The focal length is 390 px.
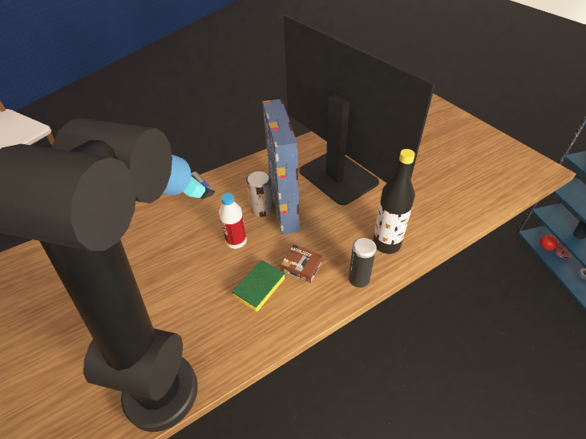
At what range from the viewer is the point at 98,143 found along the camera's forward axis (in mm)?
498

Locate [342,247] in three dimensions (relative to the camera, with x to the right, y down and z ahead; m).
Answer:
(0.134, 0.076, 1.030)

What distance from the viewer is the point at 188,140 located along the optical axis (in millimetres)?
2765

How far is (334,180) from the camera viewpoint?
3.922 feet

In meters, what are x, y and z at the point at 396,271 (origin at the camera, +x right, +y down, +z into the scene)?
(0.263, 0.132, 0.973)

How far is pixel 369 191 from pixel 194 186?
2.075 feet

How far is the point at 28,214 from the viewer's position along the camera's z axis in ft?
1.310

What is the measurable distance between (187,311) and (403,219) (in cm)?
55.5

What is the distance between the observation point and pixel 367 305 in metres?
0.913

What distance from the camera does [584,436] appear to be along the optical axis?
4.680 ft

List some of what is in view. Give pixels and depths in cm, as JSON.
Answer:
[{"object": "sponge", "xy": [258, 285], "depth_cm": 92.9}, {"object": "box", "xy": [283, 165], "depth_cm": 89.0}, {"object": "bottle", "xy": [395, 207], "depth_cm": 88.6}, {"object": "monitor", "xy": [352, 110], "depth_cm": 101.2}]

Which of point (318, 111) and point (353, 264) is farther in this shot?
point (318, 111)

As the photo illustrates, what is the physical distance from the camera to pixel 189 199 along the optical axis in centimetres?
117.5

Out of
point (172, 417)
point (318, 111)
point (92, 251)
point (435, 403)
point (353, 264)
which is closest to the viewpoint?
point (92, 251)

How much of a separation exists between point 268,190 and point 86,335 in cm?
54.9

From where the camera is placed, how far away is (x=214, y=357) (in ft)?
2.750

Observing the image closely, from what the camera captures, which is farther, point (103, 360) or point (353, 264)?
point (353, 264)

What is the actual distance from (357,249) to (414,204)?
1.207 feet
